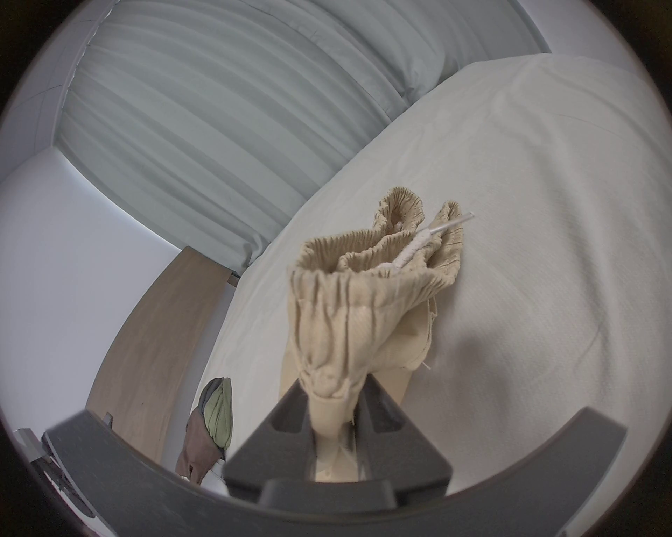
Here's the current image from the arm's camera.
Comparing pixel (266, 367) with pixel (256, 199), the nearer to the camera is pixel (266, 367).
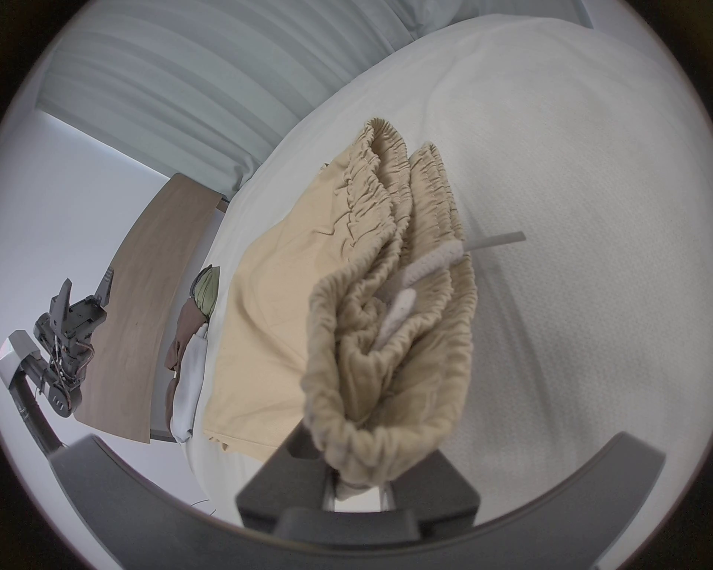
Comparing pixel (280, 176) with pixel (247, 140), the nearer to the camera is pixel (280, 176).
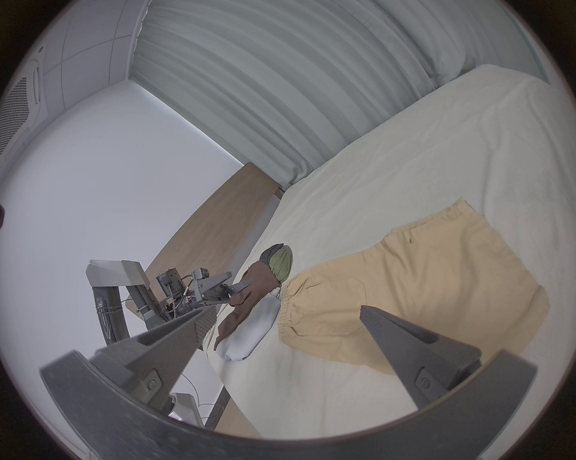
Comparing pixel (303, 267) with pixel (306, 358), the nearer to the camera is pixel (306, 358).
